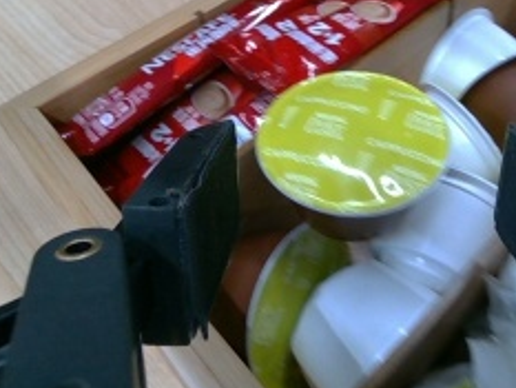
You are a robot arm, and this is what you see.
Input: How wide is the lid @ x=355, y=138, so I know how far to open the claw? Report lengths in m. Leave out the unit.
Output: 0.051
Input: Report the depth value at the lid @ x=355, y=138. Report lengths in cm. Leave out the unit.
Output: 12.9
